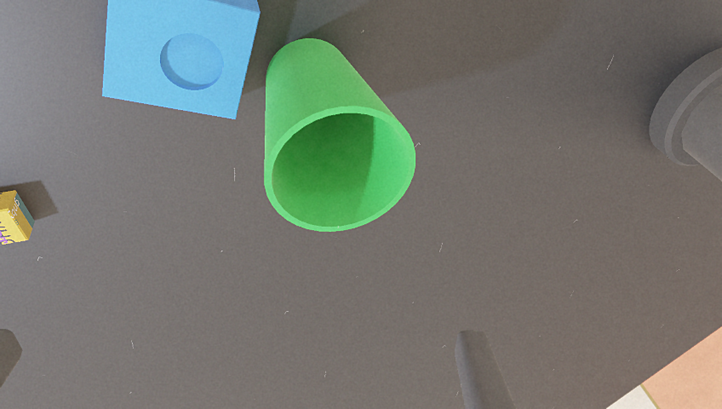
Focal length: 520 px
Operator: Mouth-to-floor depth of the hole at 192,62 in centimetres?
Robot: Approximately 0.3 cm
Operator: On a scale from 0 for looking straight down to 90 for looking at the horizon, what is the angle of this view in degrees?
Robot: Approximately 43°
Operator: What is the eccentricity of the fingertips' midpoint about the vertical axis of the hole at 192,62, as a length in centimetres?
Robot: Approximately 1.1 cm
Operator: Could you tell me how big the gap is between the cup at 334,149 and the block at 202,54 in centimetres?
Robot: Approximately 1.2 cm
